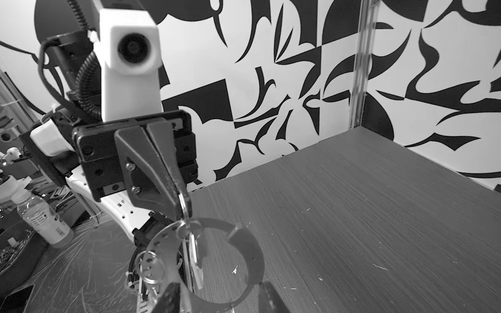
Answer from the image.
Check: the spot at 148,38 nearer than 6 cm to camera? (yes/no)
No

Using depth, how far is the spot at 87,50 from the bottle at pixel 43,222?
About 62.8 cm.

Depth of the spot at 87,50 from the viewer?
Estimated at 18.6 cm.

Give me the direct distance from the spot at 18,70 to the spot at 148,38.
Close to 61.0 cm.

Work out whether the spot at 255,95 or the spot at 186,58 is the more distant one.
The spot at 255,95 is more distant.

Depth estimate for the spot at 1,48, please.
The depth is 43.4 cm.

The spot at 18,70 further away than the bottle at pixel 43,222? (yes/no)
No

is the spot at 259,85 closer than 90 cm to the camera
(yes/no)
Yes

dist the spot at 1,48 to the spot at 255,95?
approx 66.3 cm

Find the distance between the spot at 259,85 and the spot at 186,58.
Just about 24.8 cm.

